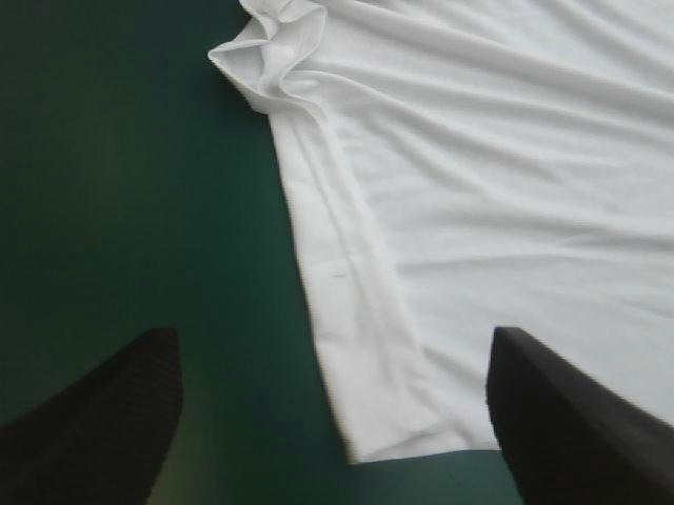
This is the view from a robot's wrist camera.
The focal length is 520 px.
The Euclidean distance from the gripper fingertips to the white T-shirt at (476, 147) is twenty-nine centimetres.
